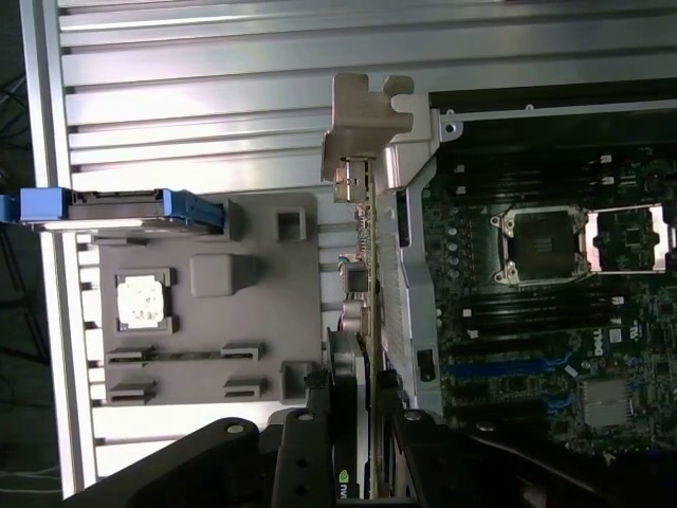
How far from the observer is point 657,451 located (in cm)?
41.3

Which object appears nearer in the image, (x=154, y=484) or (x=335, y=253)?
(x=154, y=484)

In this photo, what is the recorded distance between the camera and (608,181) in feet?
1.29

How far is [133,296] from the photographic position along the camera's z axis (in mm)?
401

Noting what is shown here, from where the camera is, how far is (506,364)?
1.337 ft

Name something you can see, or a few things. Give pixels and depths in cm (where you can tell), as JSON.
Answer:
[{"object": "empty processor socket", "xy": [545, 246], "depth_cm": 40.6}, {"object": "gpu", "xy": [372, 286]}]

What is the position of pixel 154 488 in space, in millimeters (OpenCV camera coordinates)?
(-35, 44, 79)

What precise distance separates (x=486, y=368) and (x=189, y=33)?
1.479 ft

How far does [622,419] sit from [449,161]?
307 millimetres

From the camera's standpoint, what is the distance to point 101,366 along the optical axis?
42.7cm

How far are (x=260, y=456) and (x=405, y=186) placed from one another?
0.649 ft

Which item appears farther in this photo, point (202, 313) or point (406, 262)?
point (202, 313)

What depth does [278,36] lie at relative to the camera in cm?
42.2

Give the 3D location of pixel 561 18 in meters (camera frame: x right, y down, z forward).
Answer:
(0.231, -0.248, 0.424)

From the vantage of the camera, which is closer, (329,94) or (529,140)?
(529,140)

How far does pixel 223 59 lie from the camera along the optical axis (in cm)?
42.2

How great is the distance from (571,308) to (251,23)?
430 mm

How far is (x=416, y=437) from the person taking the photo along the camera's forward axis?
0.10m
